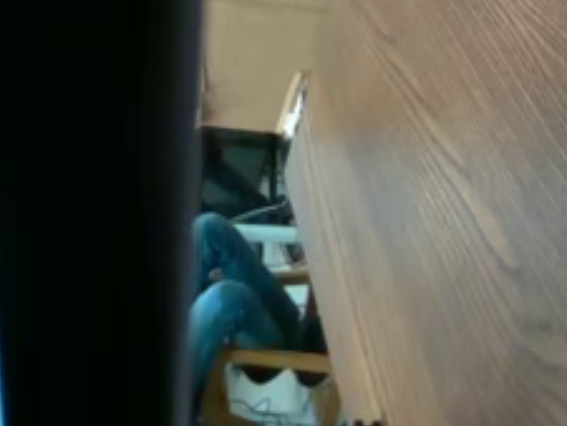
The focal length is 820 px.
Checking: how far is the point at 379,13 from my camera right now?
71.4 centimeters.
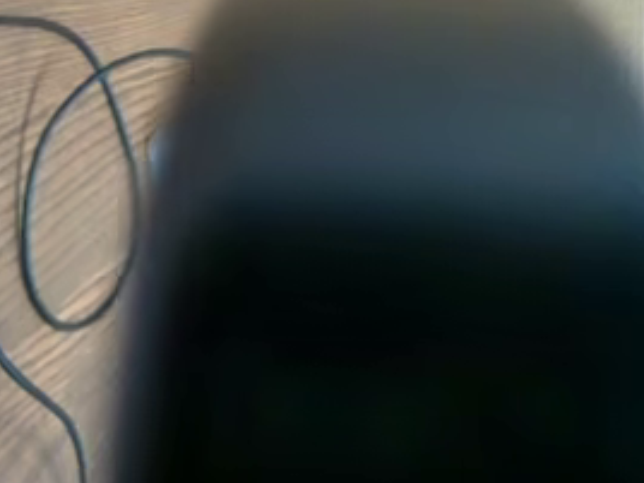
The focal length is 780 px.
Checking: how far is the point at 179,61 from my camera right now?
66.1 centimeters.
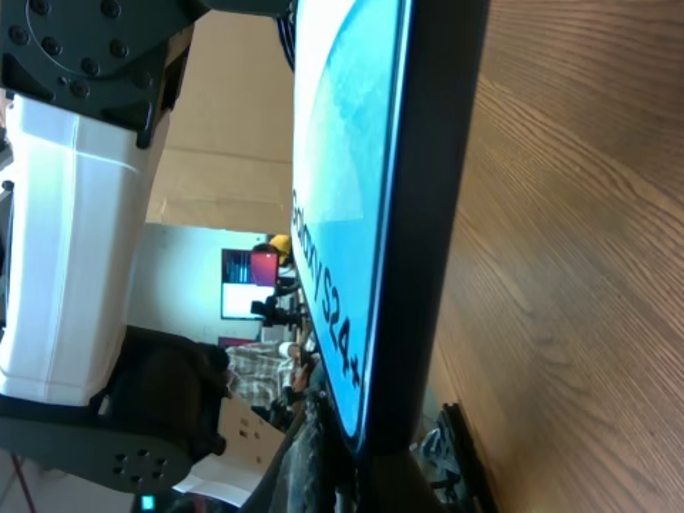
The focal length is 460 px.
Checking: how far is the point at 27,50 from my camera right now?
17.4 centimeters.
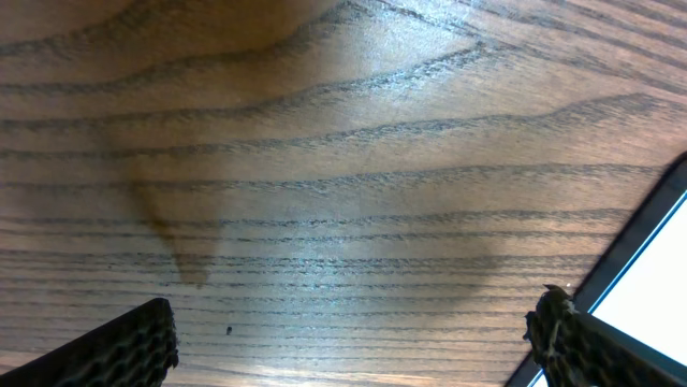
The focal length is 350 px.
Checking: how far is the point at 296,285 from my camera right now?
11.2 centimeters.
